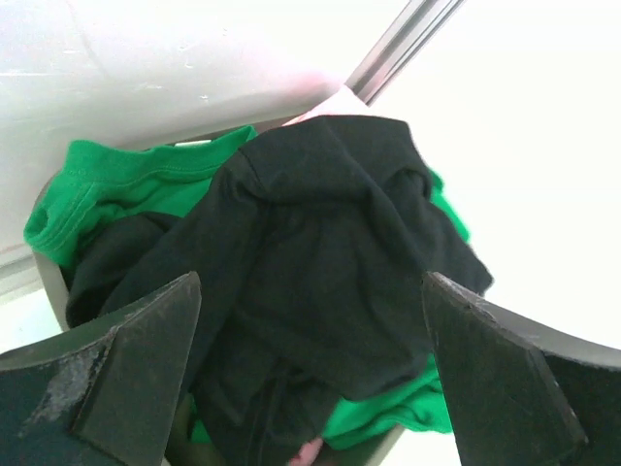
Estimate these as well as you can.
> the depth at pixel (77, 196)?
17.9 cm
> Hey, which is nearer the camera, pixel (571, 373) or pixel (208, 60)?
pixel (571, 373)
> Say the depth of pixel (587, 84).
30.5 cm
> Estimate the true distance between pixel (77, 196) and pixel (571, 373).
19.9 cm
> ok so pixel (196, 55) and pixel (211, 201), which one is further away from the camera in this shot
pixel (196, 55)
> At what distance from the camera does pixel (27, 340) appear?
21.9 cm
